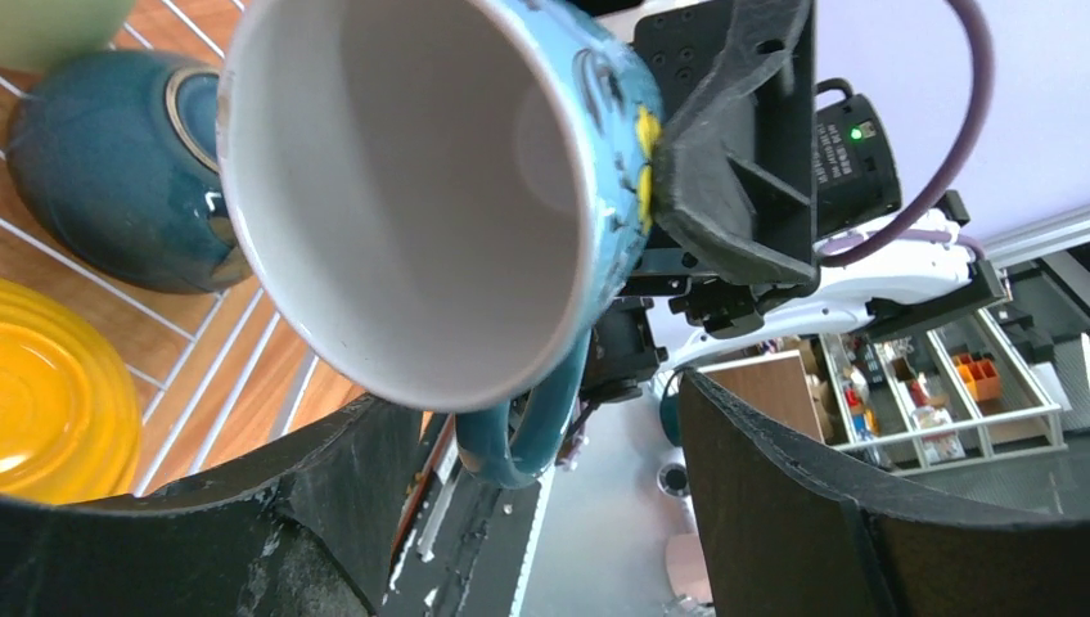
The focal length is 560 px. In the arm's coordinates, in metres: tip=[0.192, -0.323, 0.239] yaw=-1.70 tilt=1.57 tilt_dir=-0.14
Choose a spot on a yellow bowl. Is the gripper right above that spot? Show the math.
Yellow bowl: pixel (70, 411)
Spot straight below the gripper: (550, 379)
Offset right in the image: about -0.064 m
Offset up in the image: about 0.010 m (measured in the arm's xy plane; from this camera angle, the point appears below the landing spot)
Image right, in the arm's axes = (cos(yaw), sin(yaw)) = (cos(-1.70), sin(-1.70)) = (-0.129, -0.992)
Image up, in the arm's axes = (-sin(yaw), cos(yaw)) = (0.992, -0.129)
Move = offset right * image right + offset up * image up = -0.064 * (-0.129, -0.992) + 0.010 * (0.992, -0.129) = (0.018, 0.062) m
Goal = tip + move = (0.192, -0.323) + (0.018, 0.062) = (0.210, -0.261) m
Length of the move = sqrt(0.018^2 + 0.062^2) = 0.065 m
Lined up (within 0.02 m)? 0.065 >= 0.02, so no
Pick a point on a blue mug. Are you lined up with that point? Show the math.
Blue mug: pixel (437, 140)
Spot straight below the gripper: (550, 379)
Offset right in the image: about -0.051 m
Offset up in the image: about 0.047 m
Image right, in the arm's axes = (cos(yaw), sin(yaw)) = (cos(-1.70), sin(-1.70)) = (-0.129, -0.992)
Image up, in the arm's axes = (-sin(yaw), cos(yaw)) = (0.992, -0.129)
Move = offset right * image right + offset up * image up = -0.051 * (-0.129, -0.992) + 0.047 * (0.992, -0.129) = (0.053, 0.045) m
Goal = tip + move = (0.192, -0.323) + (0.053, 0.045) = (0.245, -0.278) m
Length of the move = sqrt(0.053^2 + 0.045^2) = 0.070 m
Lined up (within 0.02 m)? 0.070 >= 0.02, so no
